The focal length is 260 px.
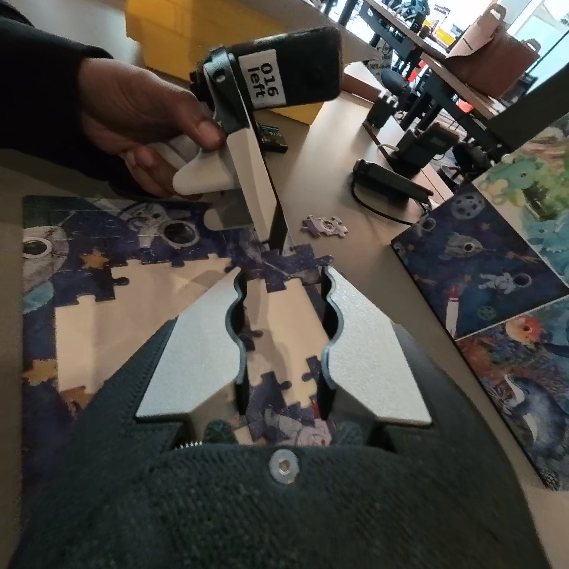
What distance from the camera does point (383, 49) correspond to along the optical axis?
8.902 ft

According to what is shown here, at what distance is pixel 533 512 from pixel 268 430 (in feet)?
0.824

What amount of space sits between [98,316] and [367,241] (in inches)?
11.88

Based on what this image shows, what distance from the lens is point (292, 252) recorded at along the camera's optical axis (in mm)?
272

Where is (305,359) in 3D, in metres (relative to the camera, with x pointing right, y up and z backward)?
(0.018, -0.062, -0.210)

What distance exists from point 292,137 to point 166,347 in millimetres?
426

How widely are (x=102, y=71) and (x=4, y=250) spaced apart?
13.1 cm

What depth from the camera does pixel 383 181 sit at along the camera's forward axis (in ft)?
1.306

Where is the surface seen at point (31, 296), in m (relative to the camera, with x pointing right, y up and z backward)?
(-0.157, -0.008, -0.159)

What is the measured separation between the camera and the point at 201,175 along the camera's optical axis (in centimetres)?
16.0

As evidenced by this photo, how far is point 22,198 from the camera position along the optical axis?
0.190 metres

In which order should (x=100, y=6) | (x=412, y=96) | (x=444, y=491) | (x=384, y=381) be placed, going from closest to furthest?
(x=444, y=491) < (x=384, y=381) < (x=100, y=6) < (x=412, y=96)

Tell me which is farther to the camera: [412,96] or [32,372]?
[412,96]

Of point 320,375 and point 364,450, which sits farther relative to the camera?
point 320,375

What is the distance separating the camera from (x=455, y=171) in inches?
80.00

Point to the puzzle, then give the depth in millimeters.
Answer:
(90, 275), 179 millimeters

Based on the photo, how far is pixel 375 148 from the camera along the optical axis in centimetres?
54.1

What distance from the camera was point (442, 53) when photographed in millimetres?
1840
